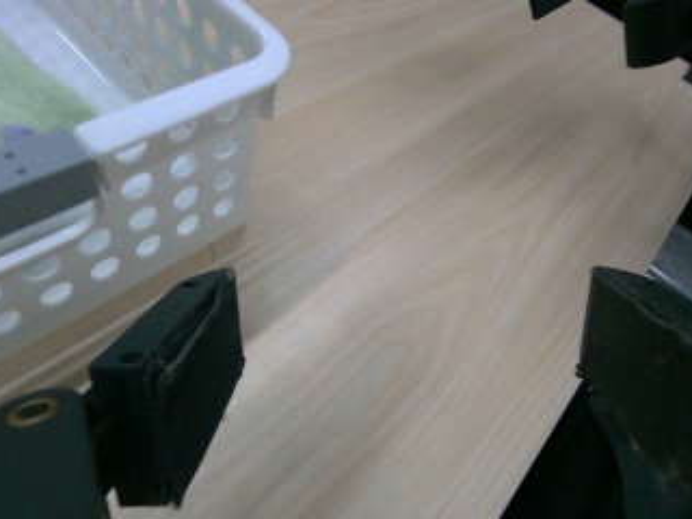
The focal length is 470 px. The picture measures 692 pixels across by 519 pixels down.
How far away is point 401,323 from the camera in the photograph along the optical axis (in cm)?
18.8

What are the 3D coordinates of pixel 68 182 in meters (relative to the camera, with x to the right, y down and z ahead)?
(-0.058, -0.016, 0.101)

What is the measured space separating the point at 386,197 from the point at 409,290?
52 millimetres

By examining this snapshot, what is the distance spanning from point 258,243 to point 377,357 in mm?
68

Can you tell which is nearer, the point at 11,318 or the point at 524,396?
the point at 11,318

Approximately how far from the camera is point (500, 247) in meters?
0.223

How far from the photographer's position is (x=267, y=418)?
0.516ft

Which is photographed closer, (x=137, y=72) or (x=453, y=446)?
(x=453, y=446)

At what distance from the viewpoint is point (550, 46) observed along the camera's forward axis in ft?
1.159

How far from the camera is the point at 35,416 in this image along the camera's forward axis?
0.210ft

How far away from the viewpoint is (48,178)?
9.7 centimetres

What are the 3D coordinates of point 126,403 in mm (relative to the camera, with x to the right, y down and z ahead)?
(-30, 19, 65)

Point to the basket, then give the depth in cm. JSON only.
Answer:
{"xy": [187, 98], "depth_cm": 11.6}

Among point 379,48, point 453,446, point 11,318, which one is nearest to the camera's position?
point 11,318

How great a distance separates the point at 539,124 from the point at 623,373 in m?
0.248

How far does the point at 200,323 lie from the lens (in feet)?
0.264

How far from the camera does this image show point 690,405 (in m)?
0.062

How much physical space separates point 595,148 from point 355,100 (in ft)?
0.510
